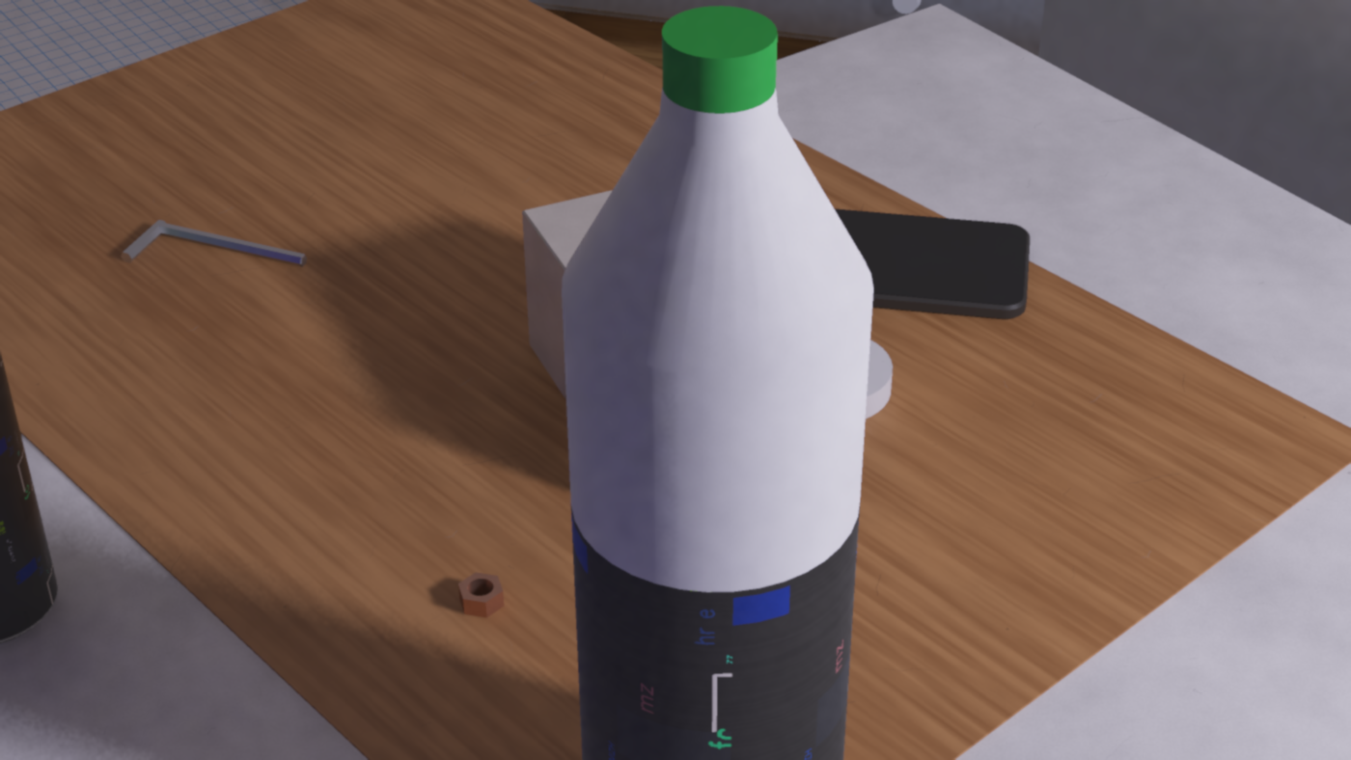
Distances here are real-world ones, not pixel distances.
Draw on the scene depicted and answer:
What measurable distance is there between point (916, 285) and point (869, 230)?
0.053m

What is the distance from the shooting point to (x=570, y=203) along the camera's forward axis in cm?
91.8

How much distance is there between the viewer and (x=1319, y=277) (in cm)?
100.4

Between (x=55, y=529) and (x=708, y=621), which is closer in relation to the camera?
(x=708, y=621)

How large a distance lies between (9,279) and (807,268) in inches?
22.89

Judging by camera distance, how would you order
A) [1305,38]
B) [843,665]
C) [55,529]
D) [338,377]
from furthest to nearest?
[1305,38], [338,377], [55,529], [843,665]

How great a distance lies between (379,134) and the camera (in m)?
1.118

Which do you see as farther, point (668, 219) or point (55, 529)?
point (55, 529)

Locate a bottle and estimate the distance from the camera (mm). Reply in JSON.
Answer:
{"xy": [715, 424], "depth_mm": 555}

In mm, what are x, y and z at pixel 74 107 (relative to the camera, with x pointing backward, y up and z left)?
(-1144, 152, 335)

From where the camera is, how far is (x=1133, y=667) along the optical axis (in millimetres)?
787

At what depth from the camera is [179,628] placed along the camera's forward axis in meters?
0.806

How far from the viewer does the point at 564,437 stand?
0.902 metres

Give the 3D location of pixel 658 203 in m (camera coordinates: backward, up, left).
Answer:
(-0.544, 0.047, 0.004)

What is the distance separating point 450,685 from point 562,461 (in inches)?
5.53

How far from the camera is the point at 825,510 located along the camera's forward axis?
23.22 inches

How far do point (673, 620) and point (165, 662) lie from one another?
276 millimetres

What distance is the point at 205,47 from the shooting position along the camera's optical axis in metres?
1.201
